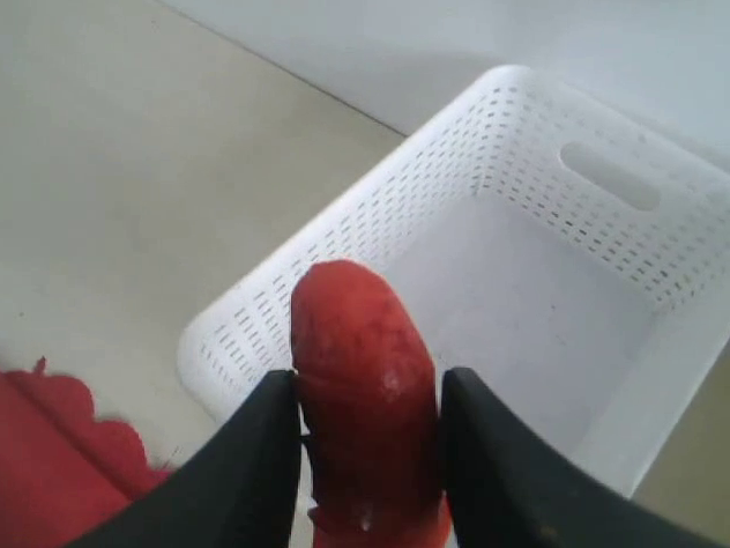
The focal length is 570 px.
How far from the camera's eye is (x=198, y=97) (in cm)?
39.3

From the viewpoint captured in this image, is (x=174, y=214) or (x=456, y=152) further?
(x=174, y=214)

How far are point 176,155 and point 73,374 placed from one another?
5.88 inches

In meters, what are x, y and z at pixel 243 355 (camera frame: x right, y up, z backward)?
(-0.052, -0.035, -0.244)

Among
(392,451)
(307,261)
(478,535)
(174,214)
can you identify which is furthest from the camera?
(174,214)

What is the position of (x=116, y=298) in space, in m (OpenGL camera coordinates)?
(-0.137, -0.014, -0.316)

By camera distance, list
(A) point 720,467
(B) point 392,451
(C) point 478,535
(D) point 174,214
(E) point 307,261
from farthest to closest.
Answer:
(D) point 174,214
(A) point 720,467
(E) point 307,261
(B) point 392,451
(C) point 478,535

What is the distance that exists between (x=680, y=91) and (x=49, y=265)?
335 millimetres

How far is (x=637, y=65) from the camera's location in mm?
251

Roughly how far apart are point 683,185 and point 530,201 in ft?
0.28

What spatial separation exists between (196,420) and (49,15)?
34.9 cm

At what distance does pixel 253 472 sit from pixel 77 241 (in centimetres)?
30.1

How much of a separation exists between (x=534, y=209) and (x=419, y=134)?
0.336 ft

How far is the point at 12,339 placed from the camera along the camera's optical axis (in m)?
0.30

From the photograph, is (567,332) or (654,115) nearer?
(654,115)

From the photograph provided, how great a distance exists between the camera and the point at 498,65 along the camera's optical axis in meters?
0.29

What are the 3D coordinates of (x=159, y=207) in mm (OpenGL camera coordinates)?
(-125, 41, -347)

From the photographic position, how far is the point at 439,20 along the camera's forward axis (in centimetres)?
29.6

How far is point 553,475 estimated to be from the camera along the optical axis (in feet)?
0.25

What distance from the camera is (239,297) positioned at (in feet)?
0.71

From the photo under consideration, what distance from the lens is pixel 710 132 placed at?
253 millimetres

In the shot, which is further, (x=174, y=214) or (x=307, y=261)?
(x=174, y=214)

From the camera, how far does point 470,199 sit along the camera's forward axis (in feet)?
1.13
